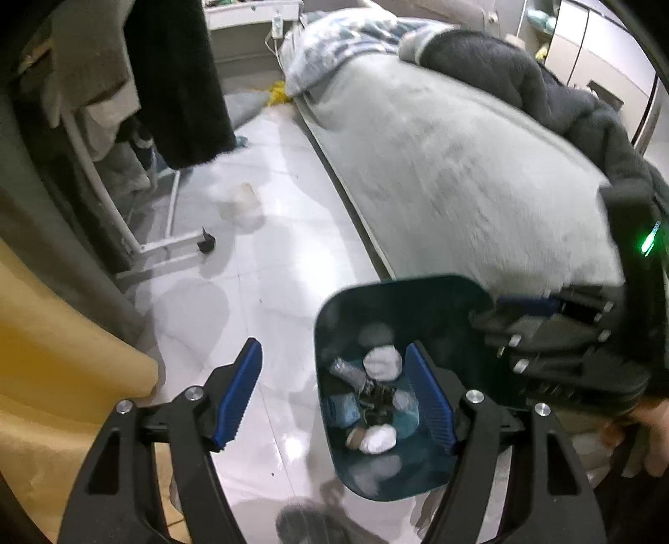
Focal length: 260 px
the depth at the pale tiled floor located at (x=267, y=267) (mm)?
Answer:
615mm, roughly.
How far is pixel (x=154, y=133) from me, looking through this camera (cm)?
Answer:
31.3cm from the camera.
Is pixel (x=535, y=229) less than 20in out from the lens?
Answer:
Yes
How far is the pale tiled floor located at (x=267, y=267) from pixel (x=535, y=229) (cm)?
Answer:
approx 55.6cm
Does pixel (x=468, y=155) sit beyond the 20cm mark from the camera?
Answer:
Yes
